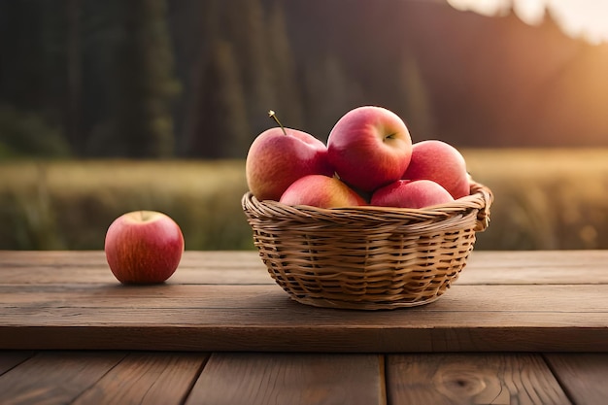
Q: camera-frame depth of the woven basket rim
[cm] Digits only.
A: 107.5
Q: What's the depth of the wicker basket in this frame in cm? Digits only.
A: 108.9
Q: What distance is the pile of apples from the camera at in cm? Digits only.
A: 114.8
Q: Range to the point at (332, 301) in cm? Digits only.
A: 112.8
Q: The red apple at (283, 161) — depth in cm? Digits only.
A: 116.7
